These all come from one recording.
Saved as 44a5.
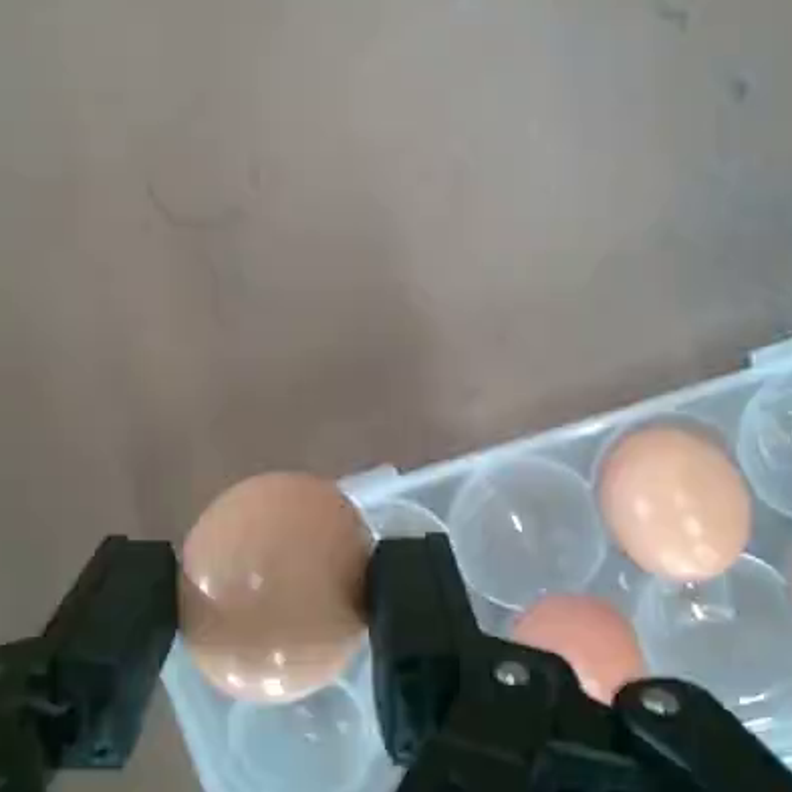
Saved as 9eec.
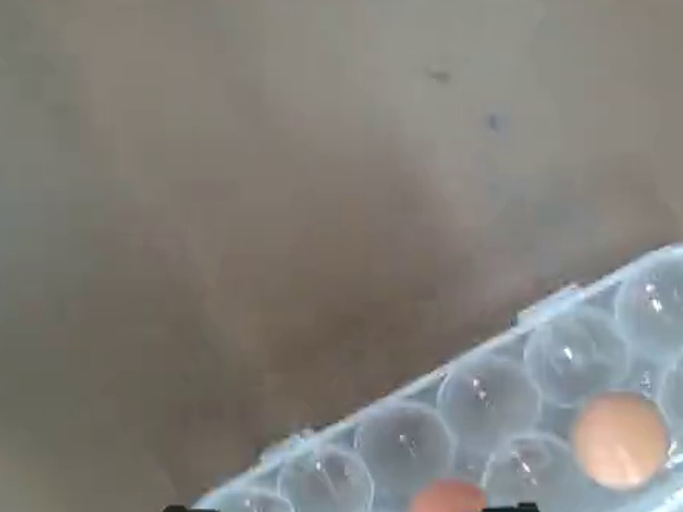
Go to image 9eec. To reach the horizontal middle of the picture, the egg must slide left.
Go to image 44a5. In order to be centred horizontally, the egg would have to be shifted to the right.
